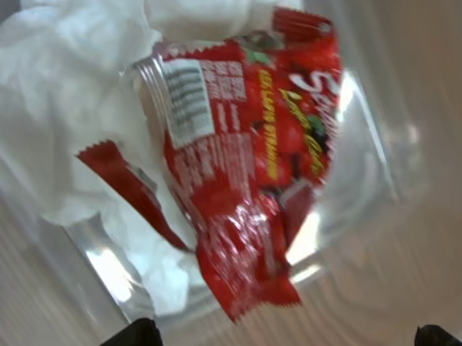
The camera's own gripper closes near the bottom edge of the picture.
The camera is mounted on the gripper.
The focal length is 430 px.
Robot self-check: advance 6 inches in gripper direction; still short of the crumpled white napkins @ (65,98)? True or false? False
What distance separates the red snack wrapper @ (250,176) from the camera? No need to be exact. 7 inches
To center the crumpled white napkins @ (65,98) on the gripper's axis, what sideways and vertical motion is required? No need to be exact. Left: 3 inches / up: 1 inch
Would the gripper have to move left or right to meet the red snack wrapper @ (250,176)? Left
